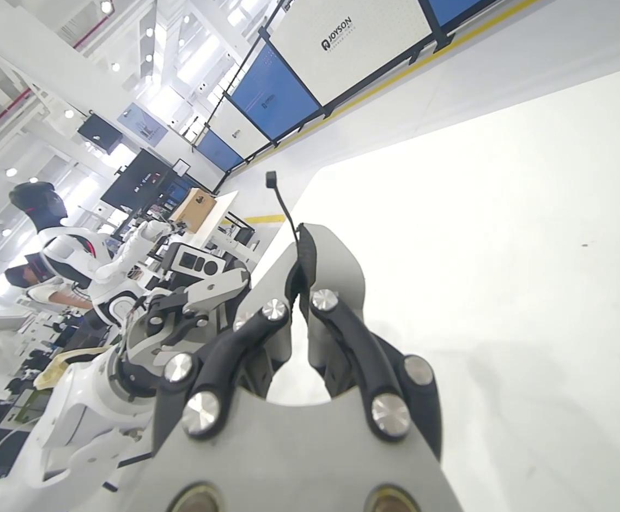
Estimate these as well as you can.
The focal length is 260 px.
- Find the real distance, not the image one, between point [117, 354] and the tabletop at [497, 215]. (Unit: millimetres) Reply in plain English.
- A string stretched from point [117, 354] to the tabletop at [497, 215] would measure 419 millimeters.
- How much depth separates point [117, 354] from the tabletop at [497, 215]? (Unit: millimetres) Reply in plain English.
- The additional distance from the camera to the tabletop at [497, 215], beyond point [117, 354], is 56 millimeters.
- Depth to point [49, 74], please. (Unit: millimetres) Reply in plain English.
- Point [49, 74] lies at roughly 3587 millimeters from the camera.
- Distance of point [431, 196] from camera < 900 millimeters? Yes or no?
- yes
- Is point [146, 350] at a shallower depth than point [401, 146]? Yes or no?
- yes
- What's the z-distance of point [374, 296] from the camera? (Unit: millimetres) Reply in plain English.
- From the viewpoint of this photo, point [374, 296] is 342 millimeters away.
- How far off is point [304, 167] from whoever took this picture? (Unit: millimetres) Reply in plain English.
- Relative to the camera, point [304, 167] sits at a depth of 2466 millimeters.
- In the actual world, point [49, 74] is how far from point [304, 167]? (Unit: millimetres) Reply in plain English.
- The segment joining point [49, 74] and point [304, 167] has a length of 4636 millimeters.
